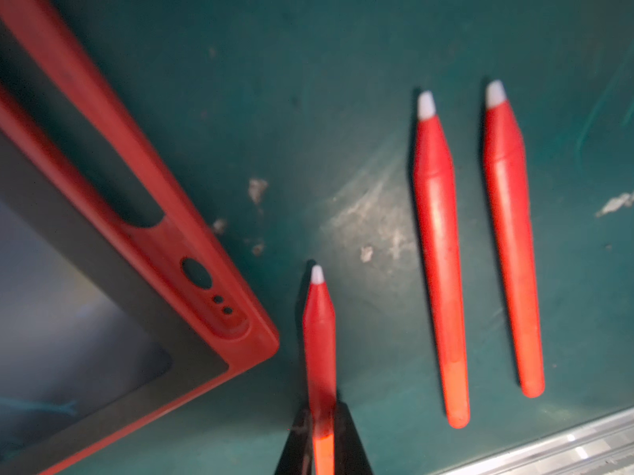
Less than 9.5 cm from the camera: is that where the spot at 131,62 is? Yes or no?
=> yes
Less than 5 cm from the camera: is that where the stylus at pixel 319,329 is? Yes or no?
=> no
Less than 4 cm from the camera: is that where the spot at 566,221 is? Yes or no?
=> no
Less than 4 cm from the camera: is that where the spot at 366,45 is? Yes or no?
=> no
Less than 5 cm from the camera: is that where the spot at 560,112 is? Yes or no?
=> no
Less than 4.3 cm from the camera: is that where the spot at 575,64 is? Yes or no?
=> no
